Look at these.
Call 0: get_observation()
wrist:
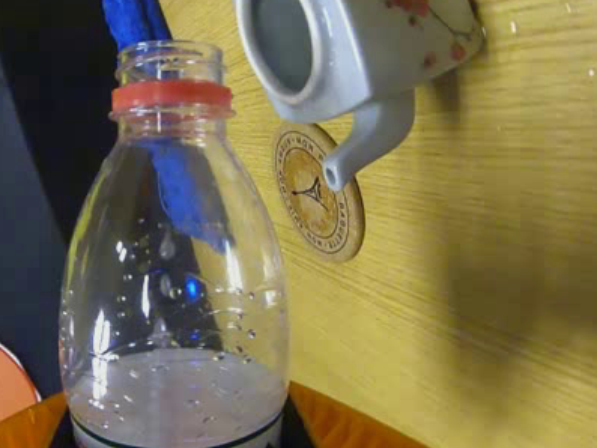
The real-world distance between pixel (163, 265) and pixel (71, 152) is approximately 48.8 centimetres.
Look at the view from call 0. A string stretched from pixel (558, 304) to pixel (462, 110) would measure 10.1 centimetres.
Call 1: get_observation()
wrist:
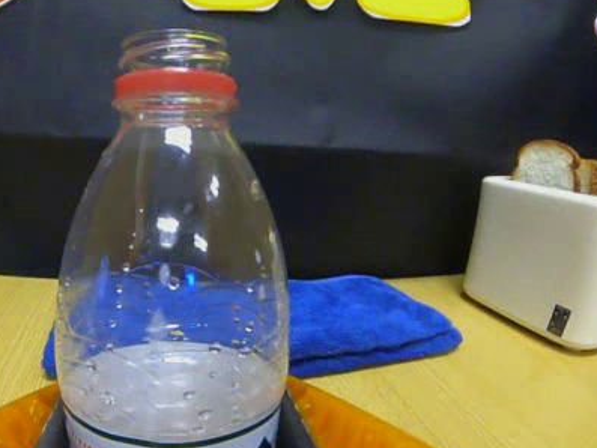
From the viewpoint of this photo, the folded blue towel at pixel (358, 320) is 37.8 centimetres away.
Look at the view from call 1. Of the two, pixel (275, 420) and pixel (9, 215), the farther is pixel (9, 215).
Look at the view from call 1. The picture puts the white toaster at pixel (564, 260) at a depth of 38.5 centimetres.
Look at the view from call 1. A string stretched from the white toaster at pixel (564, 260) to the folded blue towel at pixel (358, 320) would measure 20.0 centimetres.
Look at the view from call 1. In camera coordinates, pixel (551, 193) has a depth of 40.9 centimetres.
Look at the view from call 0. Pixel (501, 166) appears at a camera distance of 18.5 centimetres.
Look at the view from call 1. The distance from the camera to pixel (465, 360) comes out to 36.7 centimetres.
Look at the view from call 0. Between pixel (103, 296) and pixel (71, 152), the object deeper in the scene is pixel (71, 152).
